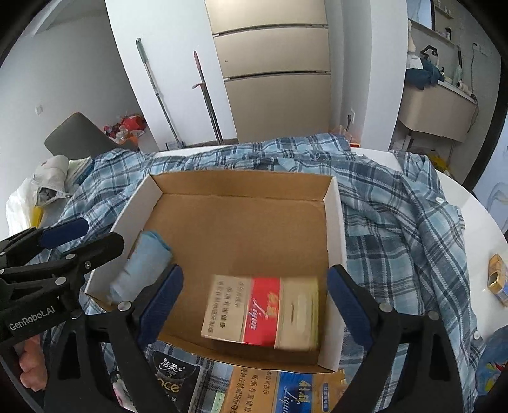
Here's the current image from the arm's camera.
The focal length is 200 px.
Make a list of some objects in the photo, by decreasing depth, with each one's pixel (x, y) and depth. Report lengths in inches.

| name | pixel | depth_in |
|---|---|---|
| open cardboard box | [249, 223] | 8.6 |
| blue plaid shirt | [405, 246] | 6.3 |
| red beige cigarette carton | [281, 313] | 5.3 |

